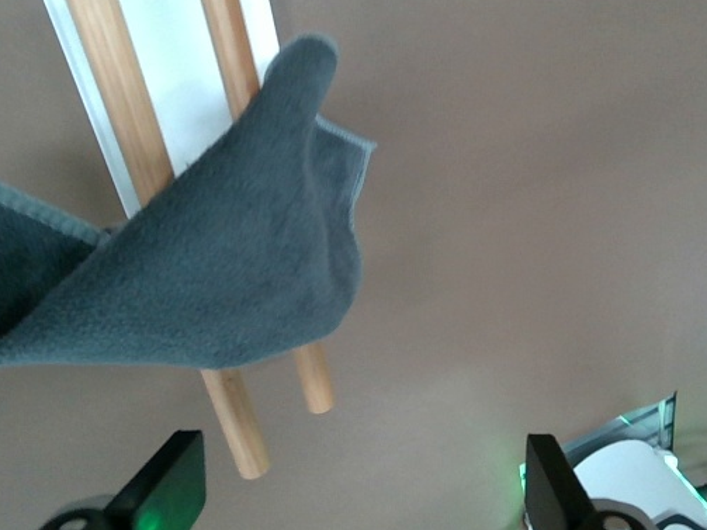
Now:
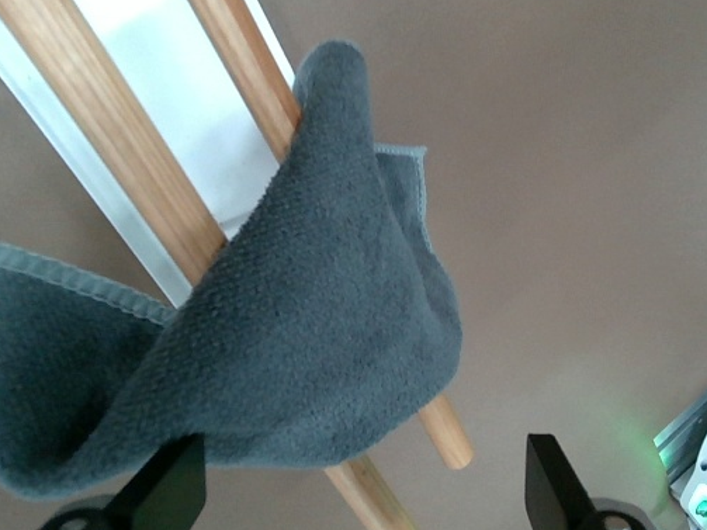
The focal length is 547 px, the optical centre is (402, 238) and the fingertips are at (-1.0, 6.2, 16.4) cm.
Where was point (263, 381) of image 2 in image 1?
[167, 298]
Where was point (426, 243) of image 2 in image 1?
[349, 223]
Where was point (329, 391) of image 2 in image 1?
[217, 316]
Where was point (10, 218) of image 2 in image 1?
[12, 105]
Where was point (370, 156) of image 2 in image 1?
[301, 145]
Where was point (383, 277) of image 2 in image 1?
[283, 241]
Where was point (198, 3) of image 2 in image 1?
out of view
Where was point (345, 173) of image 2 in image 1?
[270, 155]
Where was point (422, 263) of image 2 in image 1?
[338, 238]
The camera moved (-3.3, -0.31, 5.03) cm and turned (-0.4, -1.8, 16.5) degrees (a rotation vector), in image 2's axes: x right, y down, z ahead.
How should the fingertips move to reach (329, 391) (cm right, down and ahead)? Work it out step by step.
In image 1: (217, 316)
Lens distortion: small
Corrected for the turn = (217, 316) rotated by (0.4, 1.8, -16.5) degrees = (265, 358)
Parallax in x = 265 - 329 = -64 px
Pixels from centre = 265 - 402 = -137 px
Depth = (focal length * move right - pixels from centre * move ahead) / parallax = (547 * (-3.3) - (-137) * 5.03) / (-64) = (-1805.1 - (-689.11)) / (-64) = -1115.99 / (-64) = 17.4 cm
Right of the camera = (x - centre x) * depth / focal length = (329 - 402) * 17.4 / 547 = -2.3 cm
Down from the camera = (y - centre y) * depth / focal length = (391 - 238) * 17.4 / 547 = 4.9 cm
Offset = (right, down, depth) - fingertips = (-2.3, 4.9, 17.4) - (-1.0, 6.2, 16.4) = (-1.3, -1.3, 1.0) cm
Between the fingers? maybe
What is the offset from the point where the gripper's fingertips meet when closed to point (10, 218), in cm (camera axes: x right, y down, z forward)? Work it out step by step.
In image 1: (12, 105)
Lens distortion: small
Corrected for the turn = (12, 105) rotated by (0.4, 1.8, -16.5) degrees = (15, 215)
Parallax in x = 15 - 10 = 5 px, too small to triangulate
Depth: about 22.9 cm
Right of the camera: about -16.6 cm
Down from the camera: about -0.8 cm
Offset = (right, down, depth) - fingertips = (-16.6, -0.8, 22.9) - (-1.0, 6.2, 16.4) = (-15.6, -7.0, 6.5) cm
Between the fingers? no
